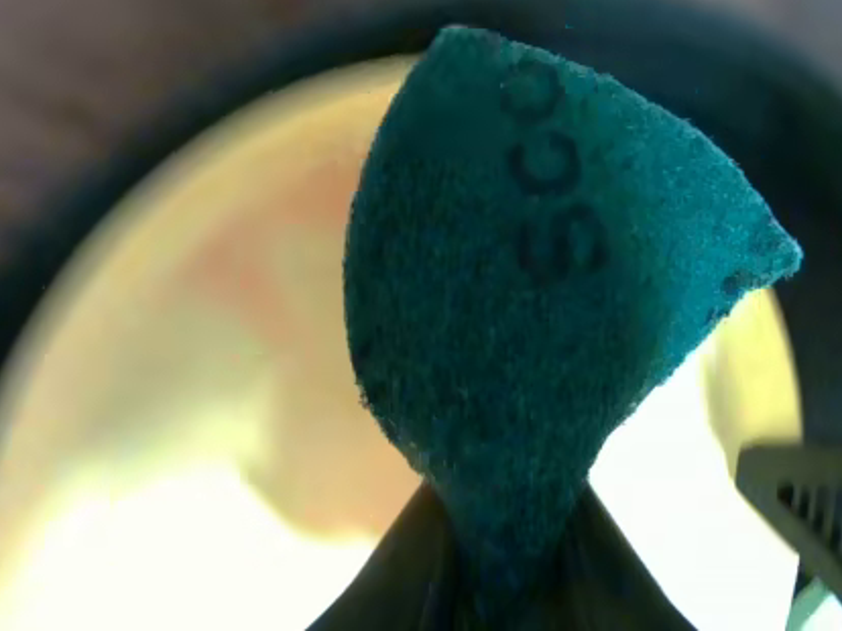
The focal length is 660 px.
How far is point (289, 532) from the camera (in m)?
0.14
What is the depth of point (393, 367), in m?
0.08
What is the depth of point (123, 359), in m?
0.12
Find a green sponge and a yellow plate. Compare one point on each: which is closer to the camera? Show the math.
Green sponge: at (566, 233), depth: about 7.5 cm
Yellow plate: at (190, 481), depth: about 12.7 cm
Depths: 7.5 < 12.7
Closer to the camera: green sponge
